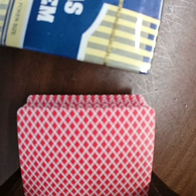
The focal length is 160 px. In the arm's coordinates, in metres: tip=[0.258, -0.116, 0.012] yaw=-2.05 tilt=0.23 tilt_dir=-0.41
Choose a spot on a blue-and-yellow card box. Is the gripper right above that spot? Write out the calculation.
Blue-and-yellow card box: at (68, 13)
Spot straight below the gripper: (84, 164)
Gap right in the image ≈ -0.006 m
Gap up in the image ≈ 0.088 m
Image right, in the arm's axes = (cos(yaw), sin(yaw)) = (cos(-2.05), sin(-2.05)) = (-0.461, -0.887)
Image up, in the arm's axes = (-sin(yaw), cos(yaw)) = (0.887, -0.461)
Move = gap right × image right + gap up × image up = -0.006 × (-0.461, -0.887) + 0.088 × (0.887, -0.461) = (0.081, -0.035) m
Goal = tip + move = (0.258, -0.116) + (0.081, -0.035) = (0.339, -0.151) m
Distance to move = √(0.081² + (-0.035)²) = 0.088 m
Lined up (within 0.02 m)? 0.088 ≥ 0.02, so no
